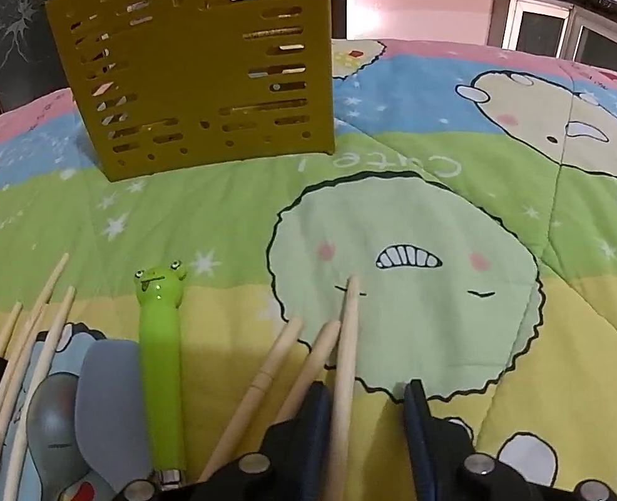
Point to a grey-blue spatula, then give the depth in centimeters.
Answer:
(107, 406), 11.5 centimeters

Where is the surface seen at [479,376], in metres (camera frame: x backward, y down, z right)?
(-0.117, 0.043, 0.058)

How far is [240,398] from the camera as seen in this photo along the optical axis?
4.81 inches

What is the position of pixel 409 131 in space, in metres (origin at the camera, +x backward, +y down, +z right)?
(-0.224, -0.074, 0.060)

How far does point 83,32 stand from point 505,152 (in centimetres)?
24.9

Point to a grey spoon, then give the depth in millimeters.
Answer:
(49, 443), 111 millimeters

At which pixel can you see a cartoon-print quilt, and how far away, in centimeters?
(613, 318), 12.1 centimeters

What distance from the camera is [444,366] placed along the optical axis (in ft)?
0.397

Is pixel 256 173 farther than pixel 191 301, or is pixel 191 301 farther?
pixel 256 173

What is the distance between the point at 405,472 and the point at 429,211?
0.114 m

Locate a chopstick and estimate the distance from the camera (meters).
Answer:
(344, 355), 0.125 meters

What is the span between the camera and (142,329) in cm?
13.2

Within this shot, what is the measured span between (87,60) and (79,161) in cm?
9.8

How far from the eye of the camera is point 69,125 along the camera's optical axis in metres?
0.298

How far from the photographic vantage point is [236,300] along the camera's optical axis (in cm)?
14.8

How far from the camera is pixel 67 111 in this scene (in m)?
0.327

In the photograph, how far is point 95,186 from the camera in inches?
8.89

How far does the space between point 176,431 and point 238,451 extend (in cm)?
2.1

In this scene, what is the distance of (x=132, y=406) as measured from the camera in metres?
0.118

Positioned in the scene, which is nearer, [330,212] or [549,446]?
[549,446]
